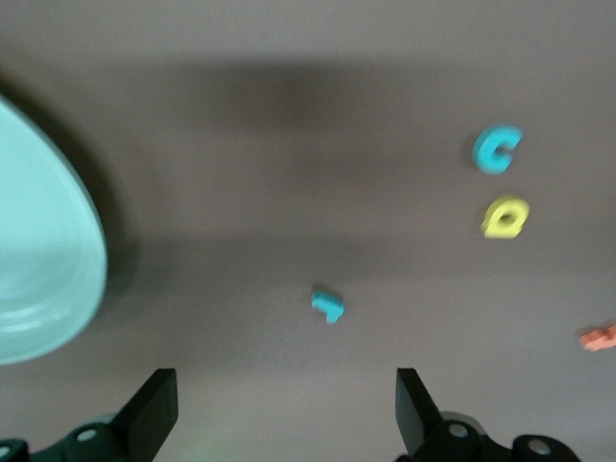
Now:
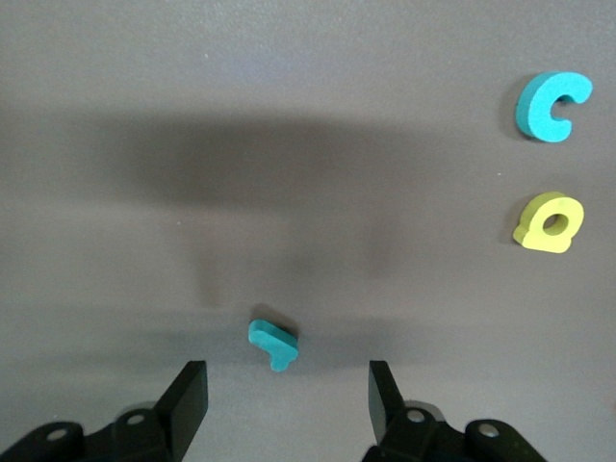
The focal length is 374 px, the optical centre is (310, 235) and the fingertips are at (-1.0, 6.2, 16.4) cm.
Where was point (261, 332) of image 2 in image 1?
[319, 300]
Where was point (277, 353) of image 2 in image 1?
[329, 312]
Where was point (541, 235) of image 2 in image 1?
[498, 228]
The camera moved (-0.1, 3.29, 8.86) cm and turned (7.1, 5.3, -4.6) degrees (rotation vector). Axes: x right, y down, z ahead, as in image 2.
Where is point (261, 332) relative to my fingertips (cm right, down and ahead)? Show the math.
Same point in image 1: (319, 300)
Lens distortion: small
Without the rotation = (319, 300) rotated by (-7.1, -5.3, 4.6) degrees = (277, 348)
Shift in x = 277 − 261 = 16 px
Pixels from centre = 277 − 310 = -33 px
Depth = (focal length × move right − pixels from centre × move ahead) ÷ shift = (374 × (-0.1) − (-33) × 8.86) ÷ 16 = (-37.4 − (-292.38)) ÷ 16 = 254.98 ÷ 16 = 15.9 cm
Right of the camera = (x − centre x) × depth ÷ focal length = (261 − 310) × 15.9 ÷ 374 = -2.1 cm
Down from the camera = (y − centre y) × depth ÷ focal length = (332 − 235) × 15.9 ÷ 374 = 4.1 cm
Offset = (right, down, depth) − fingertips = (-2.1, 4.1, 15.9) − (-1.0, 6.2, 16.4) = (-1.1, -2.1, -0.5) cm
Between the fingers? no
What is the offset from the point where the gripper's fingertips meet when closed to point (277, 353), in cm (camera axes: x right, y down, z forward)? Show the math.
Same point in image 1: (329, 312)
Lens distortion: small
Without the rotation = (329, 312) rotated by (-7.1, -5.3, 4.6) degrees = (286, 362)
Shift in x = 286 − 277 = 9 px, too small to triangulate
Estimated depth ≈ 16.8 cm
Right of the camera = (x − centre x) × depth ÷ focal length = (277 − 310) × 16.8 ÷ 374 = -1.5 cm
Down from the camera = (y − centre y) × depth ÷ focal length = (353 − 235) × 16.8 ÷ 374 = 5.3 cm
Offset = (right, down, depth) − fingertips = (-1.5, 5.3, 16.8) − (-1.0, 6.2, 16.4) = (-0.5, -0.9, 0.4) cm
Between the fingers? yes
